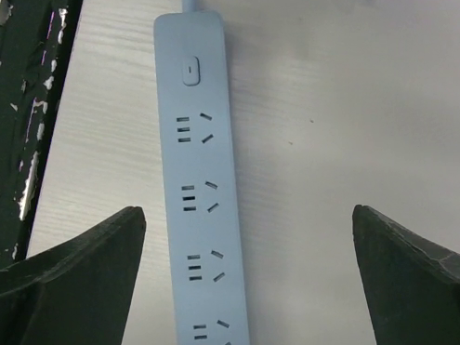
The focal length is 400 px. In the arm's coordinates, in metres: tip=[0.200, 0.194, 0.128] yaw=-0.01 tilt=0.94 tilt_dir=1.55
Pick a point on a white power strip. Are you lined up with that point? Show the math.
White power strip: at (202, 212)
Going straight down, the gripper lands at: (245, 202)
Gap right in the image ≈ -0.026 m
Gap up in the image ≈ -0.005 m
Image right, in the arm's axes = (cos(yaw), sin(yaw)) = (cos(-0.01), sin(-0.01)) = (1.000, -0.010)
Image up, in the arm's axes = (-sin(yaw), cos(yaw)) = (0.010, 1.000)
Move = gap right * image right + gap up * image up = -0.026 * (1.000, -0.010) + (-0.005) * (0.010, 1.000) = (-0.026, -0.005) m
New position = tip + move = (0.200, 0.194) + (-0.026, -0.005) = (0.174, 0.189) m
Distance to move = sqrt((-0.026)^2 + (-0.005)^2) = 0.026 m
Lined up (within 0.02 m)? 0.026 >= 0.02, so no
